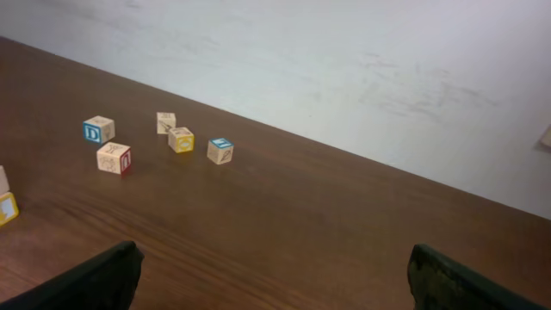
Operator: Left or right: where is the tan block at pixel (x=114, y=154) relative to the jaws?
Robot: Left
Operator: How deep is the tan block at pixel (x=114, y=154) relative to the fingertips, in the gripper's pointing direction? No need to be exact. Say it as you would aloud.
Robot: Twenty-six centimetres
